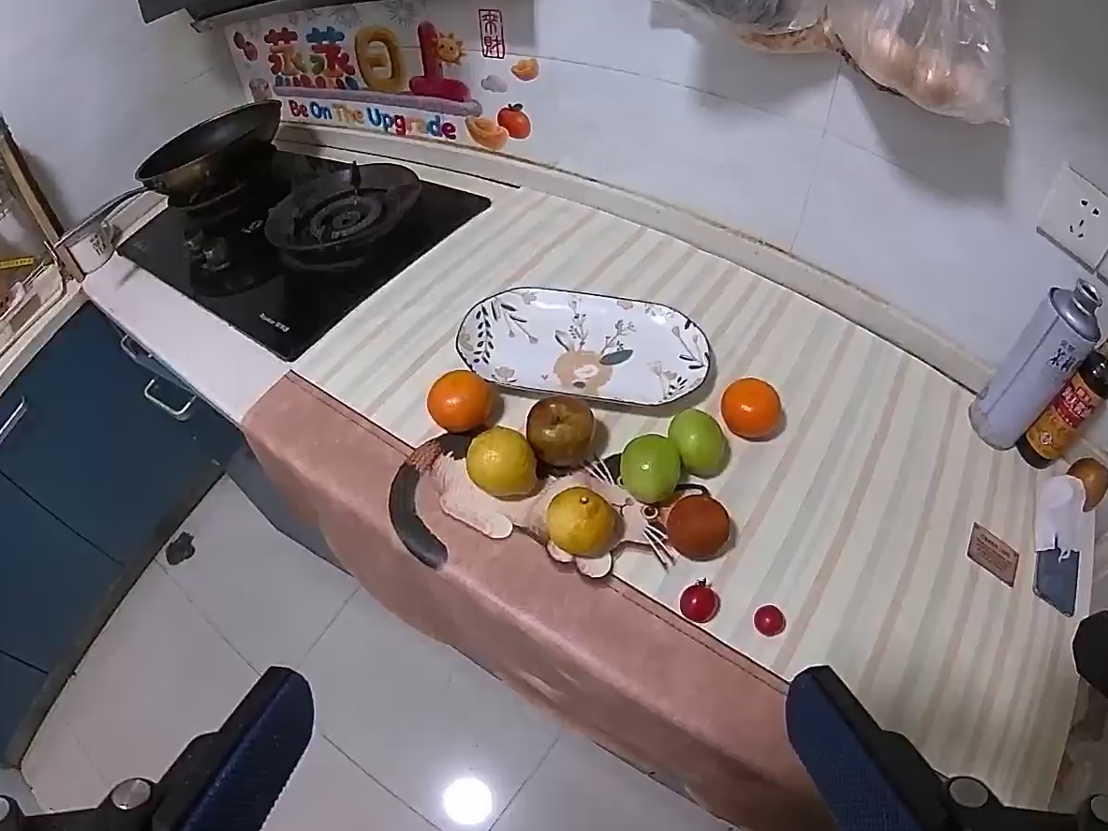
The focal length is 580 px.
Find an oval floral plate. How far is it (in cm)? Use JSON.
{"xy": [541, 340], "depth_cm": 63.9}
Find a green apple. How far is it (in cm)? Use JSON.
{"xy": [650, 459], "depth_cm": 50.9}
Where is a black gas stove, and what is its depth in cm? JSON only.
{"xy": [302, 239], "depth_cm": 74.9}
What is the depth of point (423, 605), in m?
0.63
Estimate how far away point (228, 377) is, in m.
0.65
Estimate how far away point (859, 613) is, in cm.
47.6
